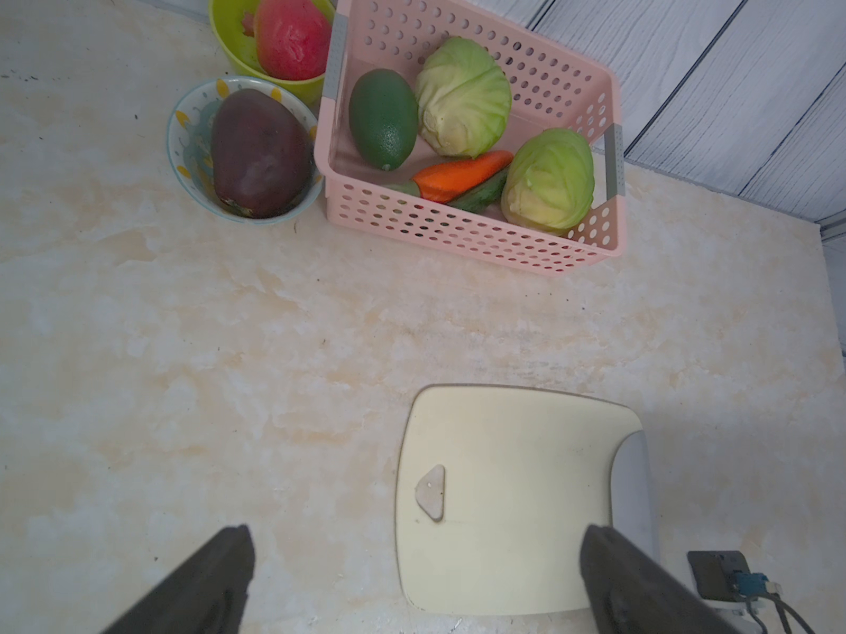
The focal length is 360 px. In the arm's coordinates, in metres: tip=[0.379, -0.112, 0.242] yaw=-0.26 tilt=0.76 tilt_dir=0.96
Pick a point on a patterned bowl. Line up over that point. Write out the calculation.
Patterned bowl: at (184, 138)
Where the gripper would land: (320, 450)
Gap right in the picture ≈ -0.119 m
Gap up in the picture ≈ 0.226 m
Picture right, in the arm's axes = (cos(yaw), sin(yaw)) = (cos(-0.26), sin(-0.26)) = (0.966, -0.257)
Picture up, in the arm's axes = (-sin(yaw), cos(yaw)) = (0.257, 0.966)
Move = gap right × picture right + gap up × picture up = -0.119 × (0.966, -0.257) + 0.226 × (0.257, 0.966) = (-0.057, 0.249) m
Goal = tip + move = (0.379, -0.112) + (-0.057, 0.249) = (0.322, 0.137) m
Length of the move = √((-0.057)² + 0.249²) = 0.255 m
Lined up before moving (within 0.02 m)? 0.255 ≥ 0.02, so no
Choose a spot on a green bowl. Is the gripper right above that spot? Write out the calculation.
Green bowl: at (228, 34)
Where the gripper would land: (320, 450)
Gap right in the picture ≈ -0.100 m
Gap up in the picture ≈ 0.341 m
Picture right, in the arm's axes = (cos(yaw), sin(yaw)) = (cos(-0.26), sin(-0.26)) = (0.966, -0.257)
Picture up, in the arm's axes = (-sin(yaw), cos(yaw)) = (0.257, 0.966)
Move = gap right × picture right + gap up × picture up = -0.100 × (0.966, -0.257) + 0.341 × (0.257, 0.966) = (-0.009, 0.355) m
Goal = tip + move = (0.379, -0.112) + (-0.009, 0.355) = (0.370, 0.243) m
Length of the move = √((-0.009)² + 0.355²) = 0.355 m
Lined up (within 0.02 m)? 0.355 ≥ 0.02, so no
